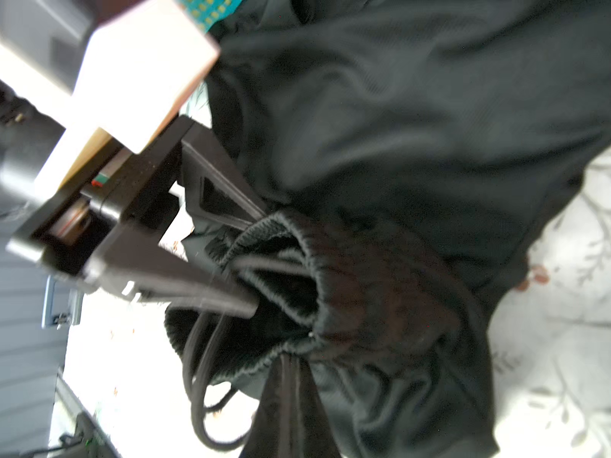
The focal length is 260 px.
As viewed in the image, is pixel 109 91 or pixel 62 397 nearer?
pixel 109 91

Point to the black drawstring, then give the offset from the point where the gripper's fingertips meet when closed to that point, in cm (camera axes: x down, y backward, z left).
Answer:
(196,395), offset (2.6, -2.7, 4.9)

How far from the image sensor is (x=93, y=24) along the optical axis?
2.69 inches

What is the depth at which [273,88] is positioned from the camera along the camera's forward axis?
0.201 metres

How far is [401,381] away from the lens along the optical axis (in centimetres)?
12.7

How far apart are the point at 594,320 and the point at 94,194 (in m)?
0.224

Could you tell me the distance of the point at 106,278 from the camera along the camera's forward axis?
0.344 ft

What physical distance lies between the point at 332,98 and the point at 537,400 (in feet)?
0.611

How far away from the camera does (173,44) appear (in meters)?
0.070

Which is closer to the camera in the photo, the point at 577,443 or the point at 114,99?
the point at 114,99

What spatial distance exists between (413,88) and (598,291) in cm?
12.1

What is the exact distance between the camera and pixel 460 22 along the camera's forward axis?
132 millimetres

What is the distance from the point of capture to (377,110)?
0.526ft

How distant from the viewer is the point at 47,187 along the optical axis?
112mm

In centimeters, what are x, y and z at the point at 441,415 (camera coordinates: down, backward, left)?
(8.1, -12.4, -6.3)

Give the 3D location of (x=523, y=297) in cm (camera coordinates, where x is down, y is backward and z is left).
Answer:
(3.0, -12.6, -10.3)

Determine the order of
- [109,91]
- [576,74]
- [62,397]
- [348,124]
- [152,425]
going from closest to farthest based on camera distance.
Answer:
[109,91] < [576,74] < [348,124] < [152,425] < [62,397]

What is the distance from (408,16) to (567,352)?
6.90 inches
